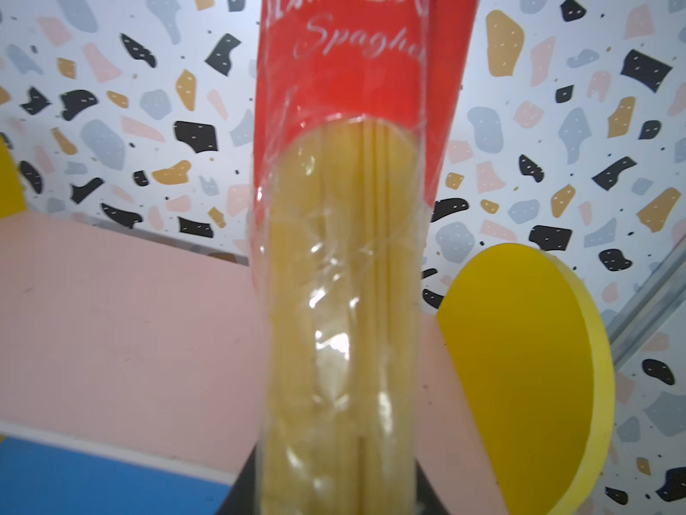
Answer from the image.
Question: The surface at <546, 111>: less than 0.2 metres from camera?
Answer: No

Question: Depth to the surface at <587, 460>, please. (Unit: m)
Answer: About 0.154 metres from the camera.

